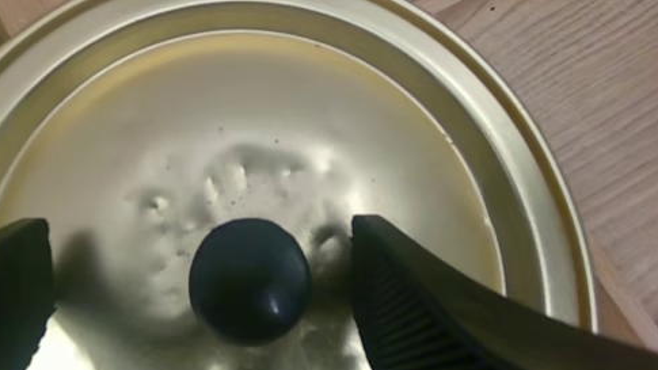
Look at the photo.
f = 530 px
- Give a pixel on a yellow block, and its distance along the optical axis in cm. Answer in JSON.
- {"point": null, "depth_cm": null}
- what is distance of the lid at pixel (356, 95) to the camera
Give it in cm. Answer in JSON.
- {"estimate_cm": 14.6}
